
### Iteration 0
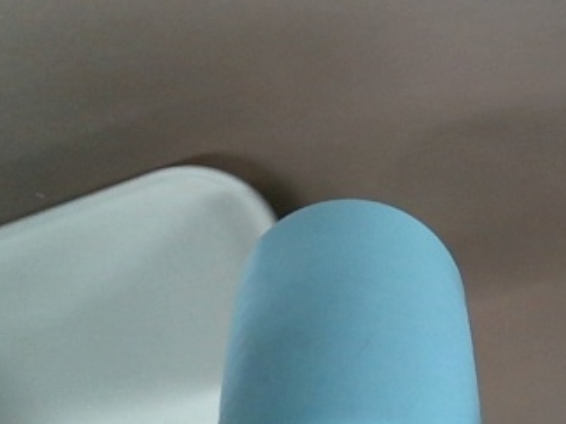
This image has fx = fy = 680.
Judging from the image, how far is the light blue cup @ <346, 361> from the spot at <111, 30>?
16.6 cm

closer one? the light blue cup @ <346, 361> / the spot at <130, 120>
The light blue cup @ <346, 361>

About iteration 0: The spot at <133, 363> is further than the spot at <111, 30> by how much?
4.7 cm

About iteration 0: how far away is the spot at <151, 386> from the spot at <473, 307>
14.4 cm


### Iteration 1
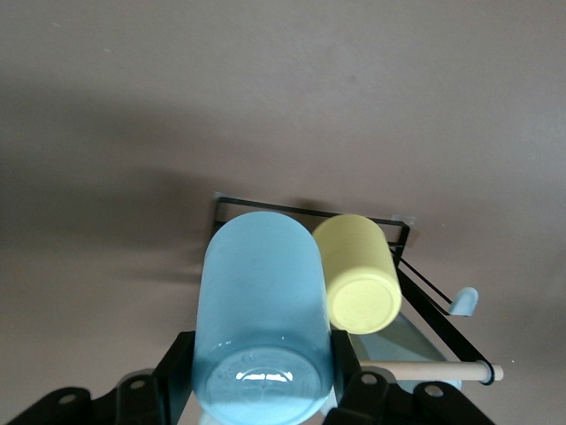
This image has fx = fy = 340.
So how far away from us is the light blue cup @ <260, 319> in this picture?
13.0 cm

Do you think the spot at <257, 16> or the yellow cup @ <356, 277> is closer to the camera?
The yellow cup @ <356, 277>

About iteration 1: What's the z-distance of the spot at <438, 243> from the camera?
45.0 cm

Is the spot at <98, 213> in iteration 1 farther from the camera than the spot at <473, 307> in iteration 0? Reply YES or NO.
YES

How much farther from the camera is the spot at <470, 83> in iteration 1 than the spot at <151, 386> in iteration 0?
7.3 cm

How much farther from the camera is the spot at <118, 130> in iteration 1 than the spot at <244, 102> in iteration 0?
5.8 cm

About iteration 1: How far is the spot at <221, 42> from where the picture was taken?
31.2 cm

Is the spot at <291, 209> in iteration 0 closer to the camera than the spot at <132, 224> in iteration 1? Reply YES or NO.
YES

